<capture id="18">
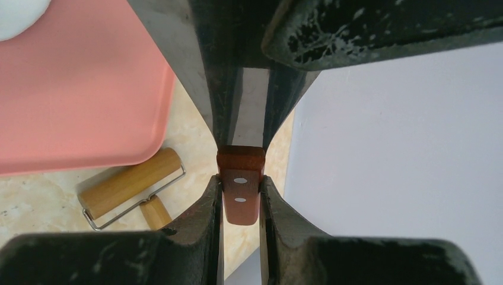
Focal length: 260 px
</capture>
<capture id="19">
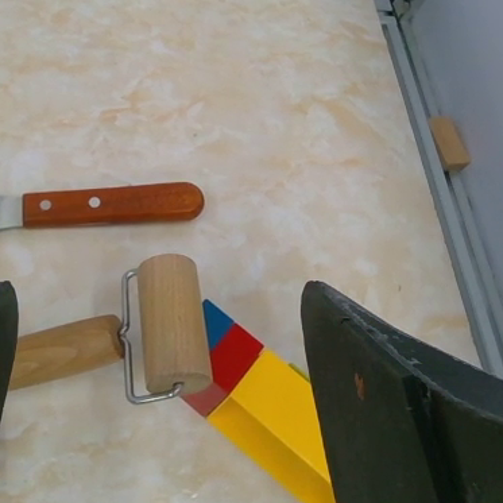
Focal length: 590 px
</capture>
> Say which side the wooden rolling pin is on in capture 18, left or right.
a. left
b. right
a. left
